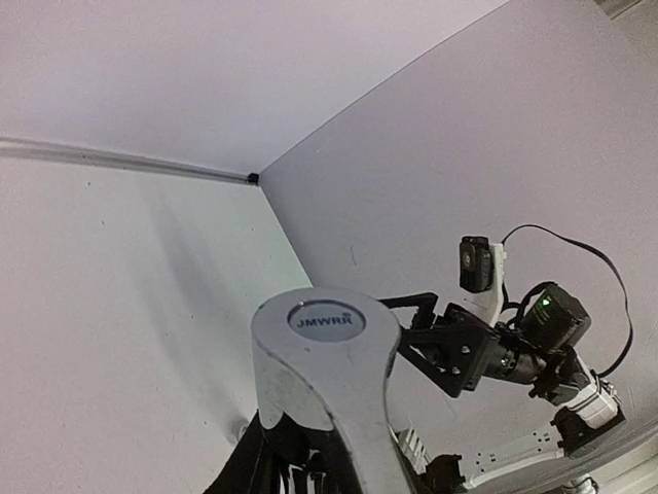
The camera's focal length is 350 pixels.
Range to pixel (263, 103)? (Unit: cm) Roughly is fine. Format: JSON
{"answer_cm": 62}
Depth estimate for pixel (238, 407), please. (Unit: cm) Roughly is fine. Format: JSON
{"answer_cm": 44}
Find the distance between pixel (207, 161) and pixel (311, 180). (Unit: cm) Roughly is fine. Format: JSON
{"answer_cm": 26}
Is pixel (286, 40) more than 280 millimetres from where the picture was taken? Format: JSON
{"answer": true}
